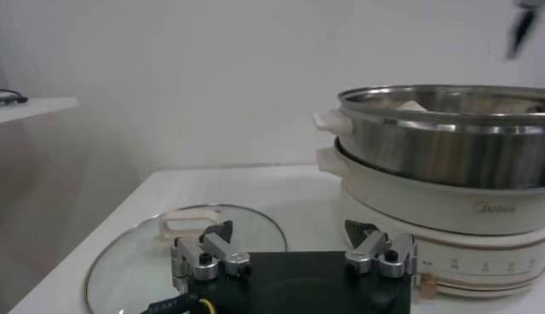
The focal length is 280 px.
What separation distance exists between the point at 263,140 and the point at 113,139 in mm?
393

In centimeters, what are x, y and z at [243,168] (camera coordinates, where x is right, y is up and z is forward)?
(-8.3, -2.3, 74.8)

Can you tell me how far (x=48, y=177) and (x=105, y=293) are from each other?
1.914 feet

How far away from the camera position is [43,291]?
0.366 m

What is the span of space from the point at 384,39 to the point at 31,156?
95.3cm

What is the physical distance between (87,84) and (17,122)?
216 millimetres

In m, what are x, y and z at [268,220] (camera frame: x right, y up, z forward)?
(-0.012, -0.108, 0.497)

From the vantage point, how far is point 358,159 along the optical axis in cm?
35.3

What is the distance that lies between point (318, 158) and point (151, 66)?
49.4 centimetres

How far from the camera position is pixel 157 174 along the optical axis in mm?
730

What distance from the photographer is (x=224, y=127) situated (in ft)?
2.381

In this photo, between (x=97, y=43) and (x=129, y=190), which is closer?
(x=97, y=43)

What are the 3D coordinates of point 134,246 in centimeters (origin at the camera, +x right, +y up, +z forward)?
(-22.5, -13.8, 44.5)

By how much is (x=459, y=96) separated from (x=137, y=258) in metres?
0.583

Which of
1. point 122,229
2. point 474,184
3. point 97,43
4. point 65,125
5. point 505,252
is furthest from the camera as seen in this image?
point 65,125

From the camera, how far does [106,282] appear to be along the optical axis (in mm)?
372

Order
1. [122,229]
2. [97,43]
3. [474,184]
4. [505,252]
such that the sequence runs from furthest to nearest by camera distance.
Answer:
[97,43]
[122,229]
[505,252]
[474,184]

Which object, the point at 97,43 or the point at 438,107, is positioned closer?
the point at 438,107

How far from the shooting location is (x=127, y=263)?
0.407m

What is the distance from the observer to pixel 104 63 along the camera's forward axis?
666mm

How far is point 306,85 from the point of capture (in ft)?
2.282

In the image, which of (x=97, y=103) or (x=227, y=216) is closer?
(x=227, y=216)

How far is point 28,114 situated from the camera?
0.481 metres
